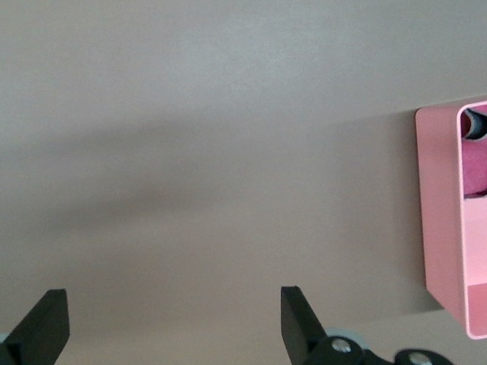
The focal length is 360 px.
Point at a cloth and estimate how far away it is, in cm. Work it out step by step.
Position in the image: (480, 170)
Edge pixels: (479, 104), (479, 197)
Span in the image = 197 - 104 = 93 px
Physical span ≈ 13.6 cm
Distance from the camera = focal length × physical span / span in the image = 360 × 13.6 / 93 = 52.6 cm
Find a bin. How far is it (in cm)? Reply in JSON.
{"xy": [441, 207], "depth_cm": 49.3}
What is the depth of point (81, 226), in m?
0.55
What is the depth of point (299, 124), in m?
0.53
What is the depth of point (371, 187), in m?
0.55
